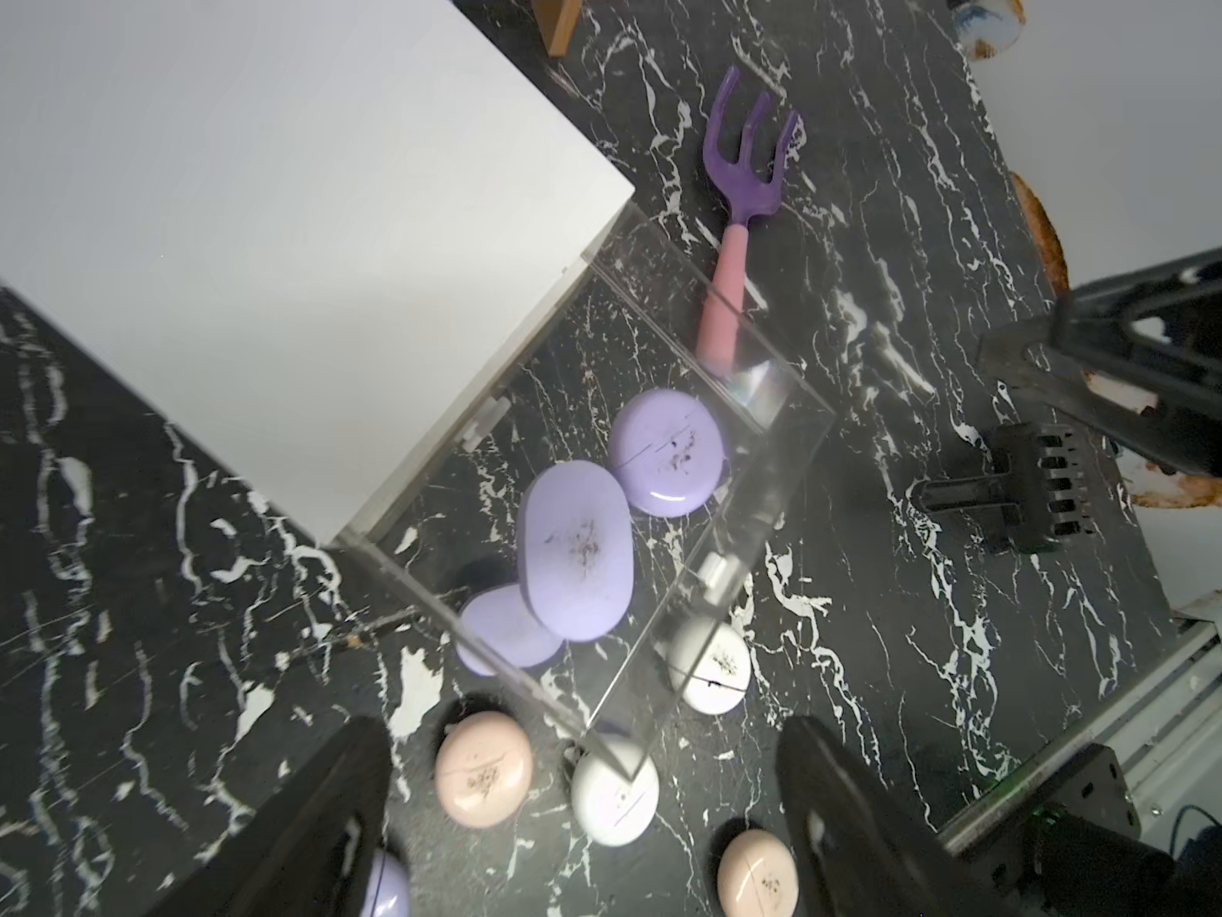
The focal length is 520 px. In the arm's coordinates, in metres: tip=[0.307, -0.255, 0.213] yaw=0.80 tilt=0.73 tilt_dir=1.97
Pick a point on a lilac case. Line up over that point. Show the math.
Lilac case: at (576, 551)
Going straight down, the gripper lands at: (467, 625)
Gap right in the picture ~ 0.024 m
Gap up in the picture ~ 0.034 m
Picture right, in the arm's axes = (cos(yaw), sin(yaw)) = (cos(0.80), sin(0.80)) = (0.697, 0.717)
Picture up, in the arm's axes = (-sin(yaw), cos(yaw)) = (-0.717, 0.697)
Move = gap right * picture right + gap up * picture up = 0.024 * (0.697, 0.717) + 0.034 * (-0.717, 0.697) = (-0.008, 0.041) m
New position = tip + move = (0.307, -0.255) + (-0.008, 0.041) = (0.299, -0.214) m
Distance to move = sqrt((-0.008)**2 + 0.041**2) = 0.042 m
Lined up to begin with (within 0.02 m)? 0.042 >= 0.02, so no
